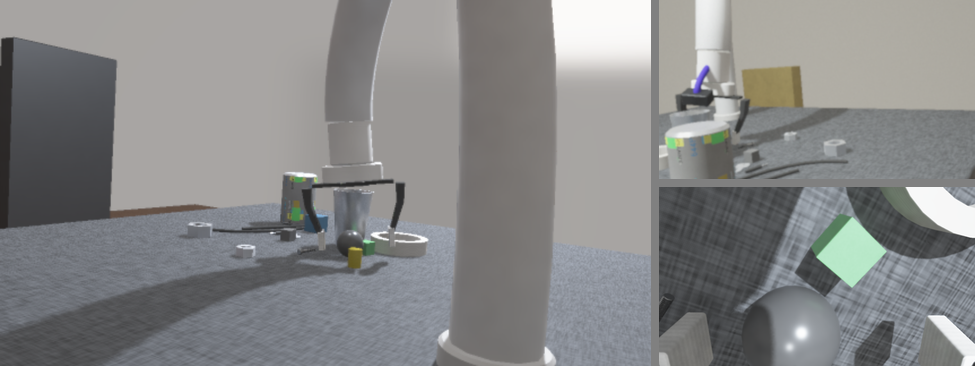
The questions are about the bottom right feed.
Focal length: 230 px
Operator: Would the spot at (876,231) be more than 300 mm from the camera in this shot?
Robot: no
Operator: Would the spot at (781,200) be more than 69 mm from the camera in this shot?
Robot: yes
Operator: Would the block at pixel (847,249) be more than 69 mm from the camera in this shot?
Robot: yes
